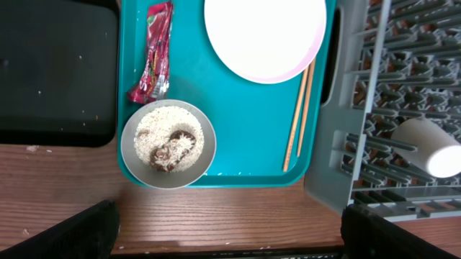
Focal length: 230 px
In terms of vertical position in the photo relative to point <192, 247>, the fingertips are further up.
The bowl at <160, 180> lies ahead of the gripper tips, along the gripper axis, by 0.186 m.
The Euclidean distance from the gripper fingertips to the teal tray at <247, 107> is 0.284 m.
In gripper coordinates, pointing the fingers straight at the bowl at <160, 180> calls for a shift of 0.096 m left and 0.130 m down.
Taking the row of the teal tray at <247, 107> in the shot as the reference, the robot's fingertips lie below it.
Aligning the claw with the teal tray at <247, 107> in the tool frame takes 0.026 m right and 0.058 m down.
